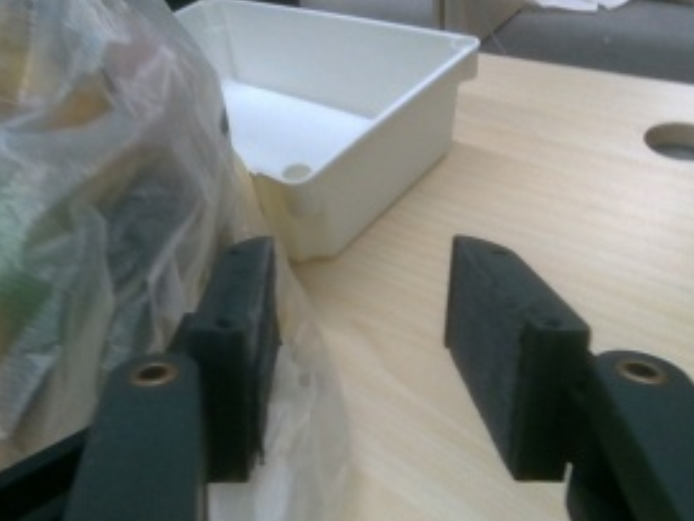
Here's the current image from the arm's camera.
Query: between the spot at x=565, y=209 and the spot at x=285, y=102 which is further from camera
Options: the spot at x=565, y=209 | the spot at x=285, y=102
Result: the spot at x=285, y=102
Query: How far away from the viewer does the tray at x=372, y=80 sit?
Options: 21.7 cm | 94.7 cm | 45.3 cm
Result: 45.3 cm
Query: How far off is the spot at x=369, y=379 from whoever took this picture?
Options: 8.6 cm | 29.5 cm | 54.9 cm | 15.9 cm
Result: 29.5 cm
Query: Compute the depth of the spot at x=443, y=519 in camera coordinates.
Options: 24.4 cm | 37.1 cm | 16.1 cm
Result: 24.4 cm
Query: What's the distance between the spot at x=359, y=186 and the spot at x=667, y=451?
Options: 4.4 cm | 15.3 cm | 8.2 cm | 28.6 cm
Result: 28.6 cm
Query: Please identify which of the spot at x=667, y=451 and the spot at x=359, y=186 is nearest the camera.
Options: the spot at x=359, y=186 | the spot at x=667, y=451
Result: the spot at x=667, y=451
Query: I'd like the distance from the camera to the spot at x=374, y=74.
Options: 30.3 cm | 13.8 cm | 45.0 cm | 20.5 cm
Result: 45.0 cm
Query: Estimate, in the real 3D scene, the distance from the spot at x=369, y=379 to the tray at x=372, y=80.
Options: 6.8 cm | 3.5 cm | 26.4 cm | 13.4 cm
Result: 26.4 cm
